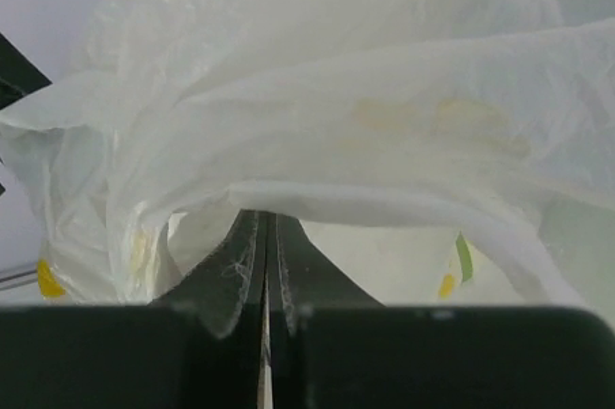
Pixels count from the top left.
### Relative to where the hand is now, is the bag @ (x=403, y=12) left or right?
Right.

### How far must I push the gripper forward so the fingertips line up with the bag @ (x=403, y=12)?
74mm in the pointing direction.

